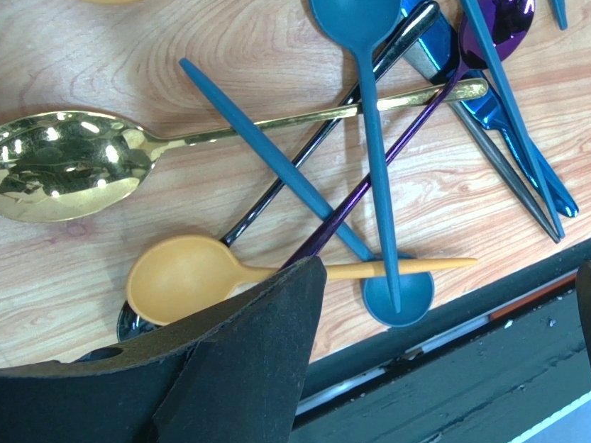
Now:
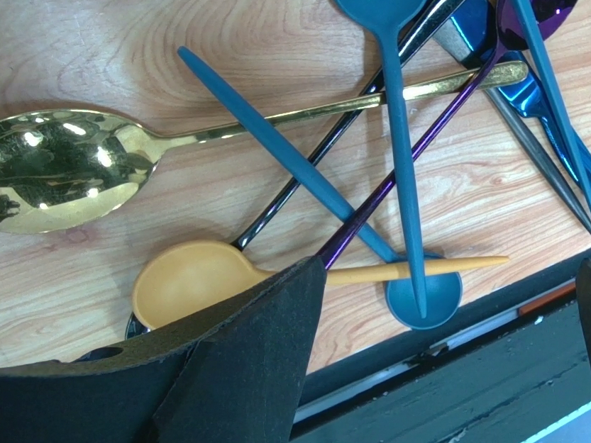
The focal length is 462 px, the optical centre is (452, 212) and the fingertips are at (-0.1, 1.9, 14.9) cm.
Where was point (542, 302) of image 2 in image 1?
[512, 308]
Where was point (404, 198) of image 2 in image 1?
[380, 199]
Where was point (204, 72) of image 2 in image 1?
[202, 82]
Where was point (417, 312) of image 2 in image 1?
[392, 309]
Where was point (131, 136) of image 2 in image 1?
[135, 136]
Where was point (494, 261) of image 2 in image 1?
[464, 262]
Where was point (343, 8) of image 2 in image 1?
[324, 30]
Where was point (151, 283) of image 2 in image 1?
[144, 275]
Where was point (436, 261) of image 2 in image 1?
[410, 261]
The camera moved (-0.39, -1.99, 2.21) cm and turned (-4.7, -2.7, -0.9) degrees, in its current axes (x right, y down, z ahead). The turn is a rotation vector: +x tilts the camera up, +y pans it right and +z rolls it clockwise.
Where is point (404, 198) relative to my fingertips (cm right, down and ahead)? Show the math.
In image 1: (380, 199)
Lens distortion: small
Corrected for the turn = (380, 199) rotated by (4.7, 2.7, 0.9) degrees = (402, 160)
Parallax in y = 160 - 198 = -38 px
Pixels from centre = 160 - 212 = -52 px
Depth = (focal length * move down - pixels from centre * move ahead) / parallax = (462 * (-1.99) - (-52) * 2.21) / (-38) = (-919.38 - (-114.92)) / (-38) = -804.46 / (-38) = 21.2 cm
Right of the camera = (x - centre x) * depth / focal length = (404 - 452) * 21.2 / 462 = -2.2 cm
Down from the camera = (y - centre y) * depth / focal length = (198 - 212) * 21.2 / 462 = -0.6 cm
From the fingertips = (right, down, depth) - fingertips = (-2.2, -0.6, 21.2) - (-0.1, 1.9, 14.9) = (-2.1, -2.5, 6.3) cm
Between the fingers? no
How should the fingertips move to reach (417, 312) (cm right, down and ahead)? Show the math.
In image 1: (392, 309)
Lens distortion: small
Corrected for the turn = (392, 309) rotated by (4.7, 2.7, 0.9) degrees = (414, 269)
Parallax in y = 269 - 312 = -43 px
Pixels from centre = 269 - 212 = 57 px
Depth = (focal length * move down - pixels from centre * move ahead) / parallax = (462 * (-1.99) - 57 * 2.21) / (-43) = (-919.38 - 125.97) / (-43) = -1045.35 / (-43) = 24.3 cm
Right of the camera = (x - centre x) * depth / focal length = (417 - 452) * 24.3 / 462 = -1.8 cm
Down from the camera = (y - centre y) * depth / focal length = (312 - 212) * 24.3 / 462 = 5.3 cm
From the fingertips = (right, down, depth) - fingertips = (-1.8, 5.3, 24.3) - (-0.1, 1.9, 14.9) = (-1.7, 3.4, 9.4) cm
Between the fingers? no
